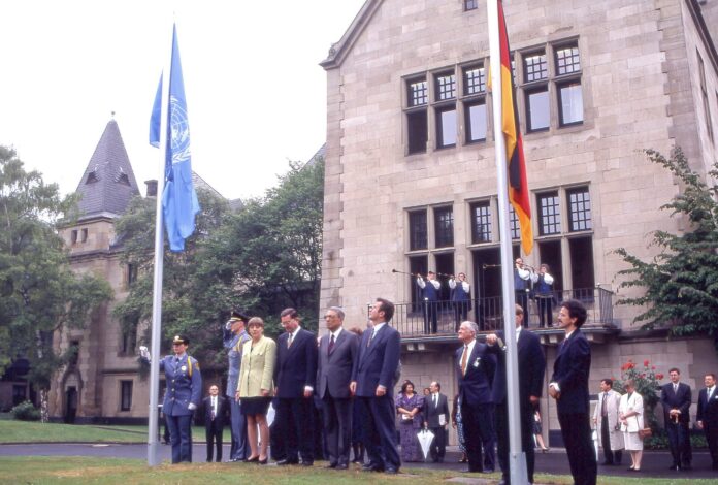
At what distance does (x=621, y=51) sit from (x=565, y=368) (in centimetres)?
1698

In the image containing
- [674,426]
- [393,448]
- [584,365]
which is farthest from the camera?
[674,426]

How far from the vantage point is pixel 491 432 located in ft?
40.4

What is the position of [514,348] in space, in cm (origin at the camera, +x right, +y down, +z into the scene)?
(171, 117, 891)

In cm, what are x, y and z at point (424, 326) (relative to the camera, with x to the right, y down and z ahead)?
(196, 252, 2417)

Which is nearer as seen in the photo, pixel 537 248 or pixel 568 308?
pixel 568 308

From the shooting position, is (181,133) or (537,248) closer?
(181,133)

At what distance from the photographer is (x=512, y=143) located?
10312mm

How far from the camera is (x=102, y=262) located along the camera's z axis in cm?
5881

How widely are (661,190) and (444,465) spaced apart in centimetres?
1059

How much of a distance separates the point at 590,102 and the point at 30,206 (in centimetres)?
3885

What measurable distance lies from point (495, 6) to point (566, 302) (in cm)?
409

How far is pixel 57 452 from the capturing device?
22.9 meters

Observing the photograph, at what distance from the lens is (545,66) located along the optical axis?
24.8 meters

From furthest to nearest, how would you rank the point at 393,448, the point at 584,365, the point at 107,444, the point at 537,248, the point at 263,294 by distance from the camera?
the point at 263,294
the point at 107,444
the point at 537,248
the point at 393,448
the point at 584,365

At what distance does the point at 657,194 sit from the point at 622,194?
94cm

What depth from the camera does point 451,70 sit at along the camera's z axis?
1031 inches

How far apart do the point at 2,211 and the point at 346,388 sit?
44.5 metres

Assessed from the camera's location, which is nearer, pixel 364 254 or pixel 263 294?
pixel 364 254

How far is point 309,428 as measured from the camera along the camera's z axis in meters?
11.6

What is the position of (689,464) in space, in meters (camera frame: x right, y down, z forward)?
(6.46, 4.34, 15.77)

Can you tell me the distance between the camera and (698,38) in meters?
25.6

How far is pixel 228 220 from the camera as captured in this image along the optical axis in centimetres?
4706
